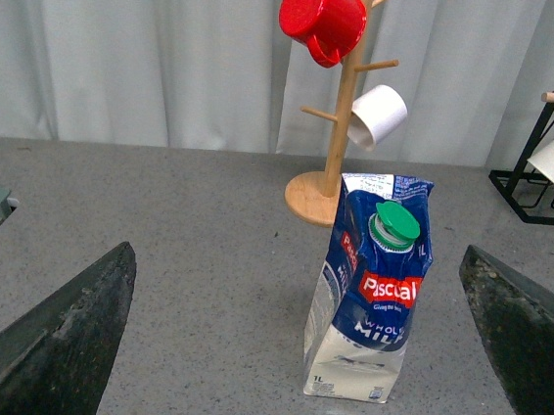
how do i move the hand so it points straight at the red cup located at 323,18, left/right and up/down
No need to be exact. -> right: 5 cm, up: 2 cm
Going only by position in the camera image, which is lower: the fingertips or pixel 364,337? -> pixel 364,337
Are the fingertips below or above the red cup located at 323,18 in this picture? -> below
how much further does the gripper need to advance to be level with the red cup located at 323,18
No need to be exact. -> 34 cm
